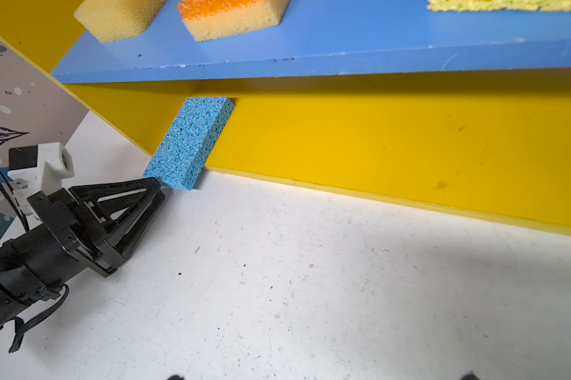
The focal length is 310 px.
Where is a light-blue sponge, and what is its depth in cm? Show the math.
Pixel: (182, 153)
Endpoints: (165, 185), (211, 98)
Apparent span = sqrt((211 - 165)^2 + (185 - 98)^2) = 98 px
Physical span: about 12.1 cm
Distance from the camera = focal length * physical span / apparent span = 310 * 12.1 / 98 = 38.3 cm
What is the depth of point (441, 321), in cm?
21.4
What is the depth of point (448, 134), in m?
0.262
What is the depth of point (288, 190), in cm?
31.7
